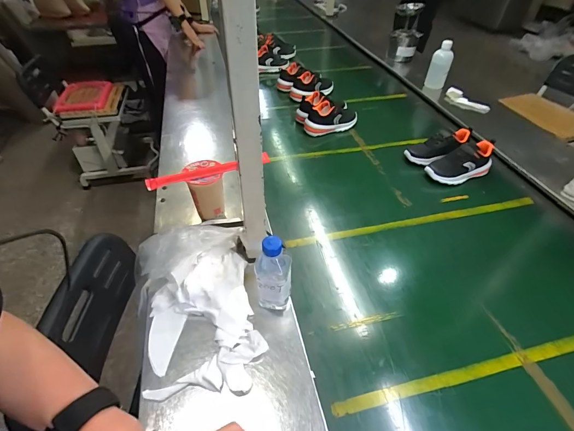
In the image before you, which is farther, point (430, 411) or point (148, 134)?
point (148, 134)

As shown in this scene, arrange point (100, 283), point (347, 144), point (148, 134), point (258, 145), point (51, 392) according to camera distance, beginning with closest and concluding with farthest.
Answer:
point (51, 392)
point (258, 145)
point (100, 283)
point (347, 144)
point (148, 134)

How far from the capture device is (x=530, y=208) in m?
0.860

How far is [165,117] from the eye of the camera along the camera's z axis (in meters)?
1.090

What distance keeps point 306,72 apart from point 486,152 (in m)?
0.680

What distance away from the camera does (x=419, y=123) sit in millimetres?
1268

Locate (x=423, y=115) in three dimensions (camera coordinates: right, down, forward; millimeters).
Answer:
(546, -398, 1268)

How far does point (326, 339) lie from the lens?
58.1 cm

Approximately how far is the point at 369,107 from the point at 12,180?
2.104 metres

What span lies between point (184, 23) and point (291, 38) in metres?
0.596

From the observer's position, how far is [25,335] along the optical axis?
310 millimetres

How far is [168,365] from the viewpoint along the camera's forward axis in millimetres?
524

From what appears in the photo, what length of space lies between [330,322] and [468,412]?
0.251 metres

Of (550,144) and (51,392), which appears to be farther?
(550,144)

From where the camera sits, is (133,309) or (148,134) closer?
(133,309)

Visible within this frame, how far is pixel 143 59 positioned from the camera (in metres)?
1.794

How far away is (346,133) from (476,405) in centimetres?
83.4

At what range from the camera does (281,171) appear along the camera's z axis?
930 millimetres

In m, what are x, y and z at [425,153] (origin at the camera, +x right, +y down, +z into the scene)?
(0.410, -0.182, 0.940)

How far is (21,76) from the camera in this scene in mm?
1647

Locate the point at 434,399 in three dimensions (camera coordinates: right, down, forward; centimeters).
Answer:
(23.5, 29.4, 50.8)

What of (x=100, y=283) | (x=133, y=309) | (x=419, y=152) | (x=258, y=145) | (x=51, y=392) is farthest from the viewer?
(x=133, y=309)

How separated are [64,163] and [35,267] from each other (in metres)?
0.675
